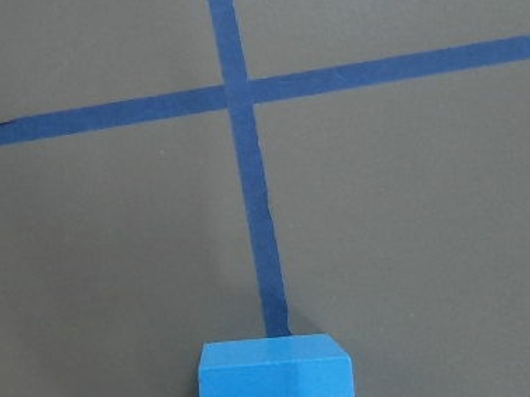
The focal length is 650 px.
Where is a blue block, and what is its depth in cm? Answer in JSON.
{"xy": [282, 378], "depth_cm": 20.4}
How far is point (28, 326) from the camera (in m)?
0.252
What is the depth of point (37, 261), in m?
0.255
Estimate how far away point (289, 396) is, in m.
0.203
